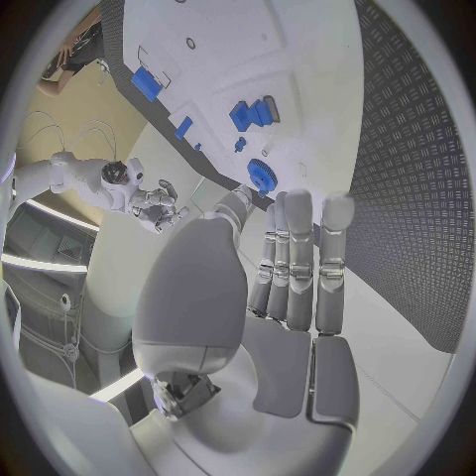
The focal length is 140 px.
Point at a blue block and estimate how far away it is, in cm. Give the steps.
Location: (238, 114)
Edges: (236, 104), (242, 131)
Size in the image = √((242 - 236)² + (131 - 104)²) = 28 px
True size ≈ 2.5 cm
Depth = focal length × true size / size in the image = 140 × 2.5 / 28 = 12.5 cm
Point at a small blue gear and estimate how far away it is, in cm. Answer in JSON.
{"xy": [262, 174], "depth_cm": 20.6}
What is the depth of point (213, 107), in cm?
15.3
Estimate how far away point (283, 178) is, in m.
0.201
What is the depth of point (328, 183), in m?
0.137
